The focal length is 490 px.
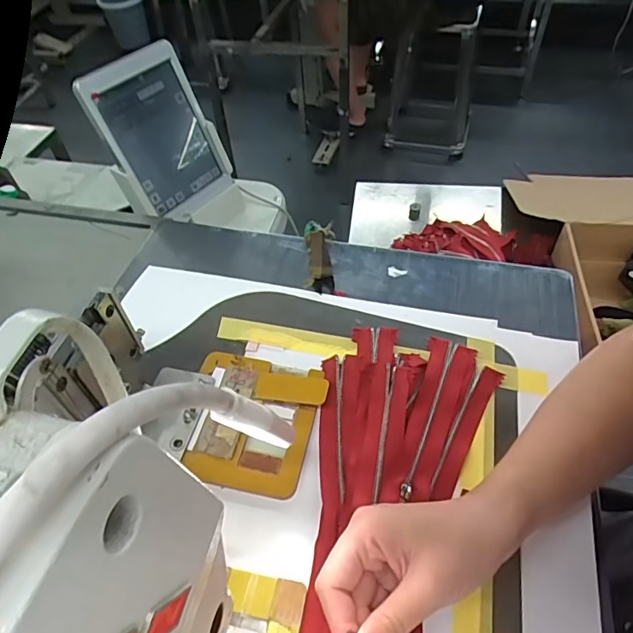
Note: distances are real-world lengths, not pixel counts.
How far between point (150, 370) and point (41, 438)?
0.314m

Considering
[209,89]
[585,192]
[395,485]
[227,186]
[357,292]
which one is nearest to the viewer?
[395,485]

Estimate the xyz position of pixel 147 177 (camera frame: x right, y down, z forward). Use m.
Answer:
(-0.234, -0.192, 0.675)

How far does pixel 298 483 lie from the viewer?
368 mm

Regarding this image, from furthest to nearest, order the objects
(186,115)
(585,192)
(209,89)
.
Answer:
(209,89) → (585,192) → (186,115)

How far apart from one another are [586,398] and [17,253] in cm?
60.2

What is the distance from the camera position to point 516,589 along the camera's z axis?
12.38 inches

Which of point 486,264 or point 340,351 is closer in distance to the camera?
point 340,351

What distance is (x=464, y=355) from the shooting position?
0.429m

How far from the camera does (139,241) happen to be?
1.872 feet

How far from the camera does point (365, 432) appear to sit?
1.269ft

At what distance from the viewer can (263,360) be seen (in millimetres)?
440

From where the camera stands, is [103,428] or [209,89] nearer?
[103,428]

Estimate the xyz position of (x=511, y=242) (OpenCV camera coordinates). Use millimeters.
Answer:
(355, -135, 892)

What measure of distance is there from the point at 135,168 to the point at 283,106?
2.220 meters

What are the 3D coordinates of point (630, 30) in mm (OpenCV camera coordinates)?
(1205, -1100, 1876)

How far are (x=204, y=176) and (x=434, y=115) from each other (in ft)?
6.799

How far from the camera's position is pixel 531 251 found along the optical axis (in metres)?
0.903

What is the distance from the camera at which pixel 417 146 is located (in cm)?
236.6

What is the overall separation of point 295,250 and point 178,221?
0.157 metres

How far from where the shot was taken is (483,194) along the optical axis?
41.68 inches

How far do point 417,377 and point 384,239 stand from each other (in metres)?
0.619

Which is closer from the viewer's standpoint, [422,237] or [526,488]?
[526,488]
